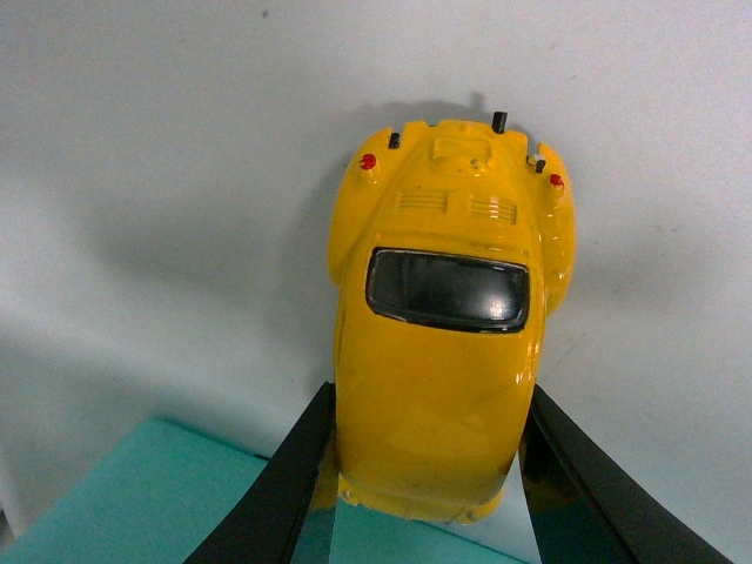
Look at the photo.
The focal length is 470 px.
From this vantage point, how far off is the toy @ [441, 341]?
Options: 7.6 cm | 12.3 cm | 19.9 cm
7.6 cm

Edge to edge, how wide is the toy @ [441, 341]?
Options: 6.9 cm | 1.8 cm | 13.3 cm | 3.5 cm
3.5 cm

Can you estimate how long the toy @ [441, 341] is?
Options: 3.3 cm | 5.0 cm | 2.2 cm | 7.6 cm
7.6 cm

